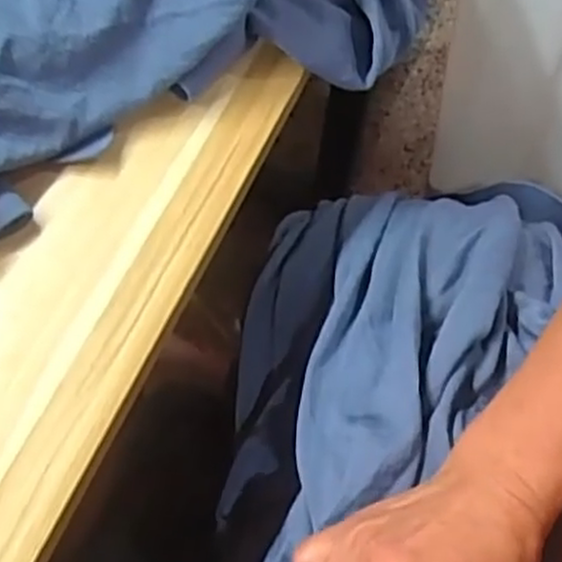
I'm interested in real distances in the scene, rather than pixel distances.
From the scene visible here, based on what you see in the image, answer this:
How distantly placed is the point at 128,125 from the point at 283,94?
87 mm

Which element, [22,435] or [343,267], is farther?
[343,267]

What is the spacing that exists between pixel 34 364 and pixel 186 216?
99 mm

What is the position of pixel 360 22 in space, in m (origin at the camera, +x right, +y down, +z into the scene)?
(0.048, -0.155, 0.451)

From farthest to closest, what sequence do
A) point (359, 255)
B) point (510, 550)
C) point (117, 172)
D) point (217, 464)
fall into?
point (217, 464)
point (359, 255)
point (117, 172)
point (510, 550)

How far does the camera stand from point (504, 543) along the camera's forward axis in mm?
299

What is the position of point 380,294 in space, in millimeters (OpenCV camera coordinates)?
(56, 8, 424)

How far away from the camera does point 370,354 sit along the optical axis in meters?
0.41

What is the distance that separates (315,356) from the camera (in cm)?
42.2

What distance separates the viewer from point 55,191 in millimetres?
382

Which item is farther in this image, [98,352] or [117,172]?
[117,172]

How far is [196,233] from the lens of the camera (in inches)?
14.69

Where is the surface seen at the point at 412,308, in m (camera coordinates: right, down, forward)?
(0.071, 0.015, 0.404)

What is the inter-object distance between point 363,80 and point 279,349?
0.17 meters

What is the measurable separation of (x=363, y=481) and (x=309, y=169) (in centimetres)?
95.2

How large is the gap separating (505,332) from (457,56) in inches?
14.66

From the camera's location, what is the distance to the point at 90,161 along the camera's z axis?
0.39m

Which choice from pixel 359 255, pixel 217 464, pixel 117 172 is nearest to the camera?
pixel 117 172

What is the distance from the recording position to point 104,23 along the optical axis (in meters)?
0.38

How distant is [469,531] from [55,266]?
0.721 ft

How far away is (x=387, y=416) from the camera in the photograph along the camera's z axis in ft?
1.25

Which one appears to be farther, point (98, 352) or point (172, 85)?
point (172, 85)

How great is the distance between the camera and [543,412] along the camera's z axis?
31.8cm
